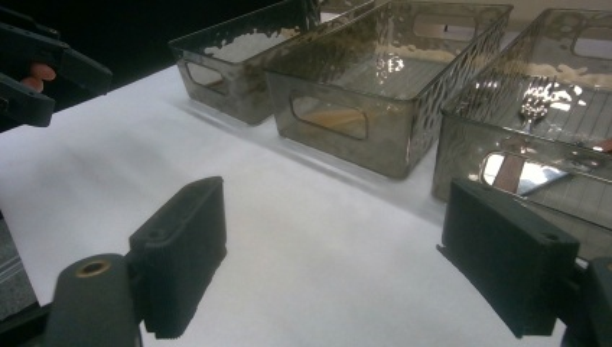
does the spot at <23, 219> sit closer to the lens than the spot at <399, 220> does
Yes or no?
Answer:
no
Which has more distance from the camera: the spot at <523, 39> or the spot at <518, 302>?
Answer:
the spot at <523, 39>
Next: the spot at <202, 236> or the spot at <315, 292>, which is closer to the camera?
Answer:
the spot at <202, 236>
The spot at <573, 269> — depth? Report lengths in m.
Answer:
approximately 0.064m
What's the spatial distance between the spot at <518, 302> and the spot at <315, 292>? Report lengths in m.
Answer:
approximately 0.145m
